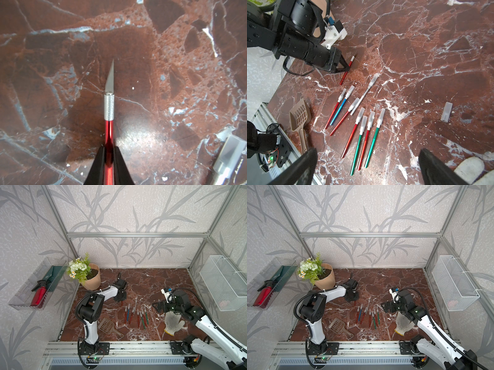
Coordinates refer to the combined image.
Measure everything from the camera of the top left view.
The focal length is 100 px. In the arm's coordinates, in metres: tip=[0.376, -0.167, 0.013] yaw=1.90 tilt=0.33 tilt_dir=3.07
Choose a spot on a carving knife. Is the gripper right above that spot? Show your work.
Carving knife: pixel (109, 129)
Going straight down, the gripper lands at: (108, 151)
Error right in the picture ≈ 0.000 m
Error up in the picture ≈ 0.023 m
Picture right, in the arm's axes = (cos(yaw), sin(yaw)) = (cos(1.90), sin(1.90)) = (-0.323, 0.946)
Picture up, in the arm's axes = (-sin(yaw), cos(yaw)) = (-0.946, -0.323)
Move = error right * picture right + error up * picture up = 0.000 * (-0.323, 0.946) + 0.023 * (-0.946, -0.323) = (-0.022, -0.007) m
Target = tip + move = (0.376, -0.167) + (-0.022, -0.007) = (0.354, -0.174) m
Length of the move = sqrt((-0.022)^2 + (-0.007)^2) = 0.023 m
Lined up (within 0.02 m)? 0.023 >= 0.02, so no
